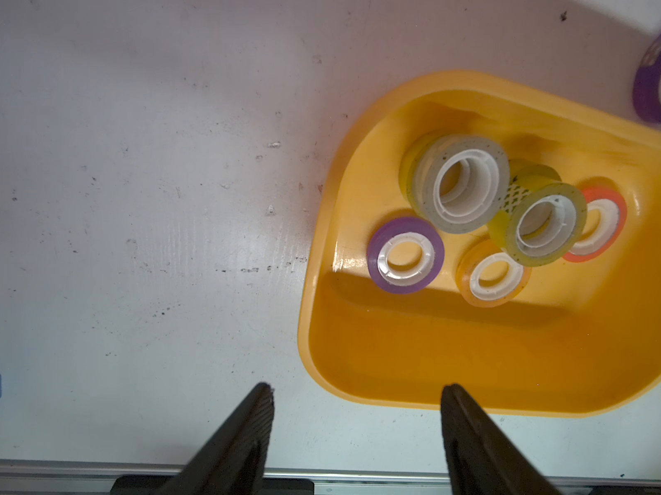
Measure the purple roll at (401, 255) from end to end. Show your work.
Real size ≈ 5.3 cm
Edge pixels: (367, 267), (442, 242)
Size in the image = √((442 - 367)² + (267 - 242)²) = 79 px
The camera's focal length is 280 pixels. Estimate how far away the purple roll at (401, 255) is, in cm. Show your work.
Distance = focal length × real size / size in the image = 280 × 5.3 / 79 = 18.8 cm
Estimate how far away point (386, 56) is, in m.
0.146
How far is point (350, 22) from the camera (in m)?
0.138
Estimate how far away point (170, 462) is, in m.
0.275
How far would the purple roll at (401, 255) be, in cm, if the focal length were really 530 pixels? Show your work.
Distance = focal length × real size / size in the image = 530 × 5.3 / 79 = 35.6 cm
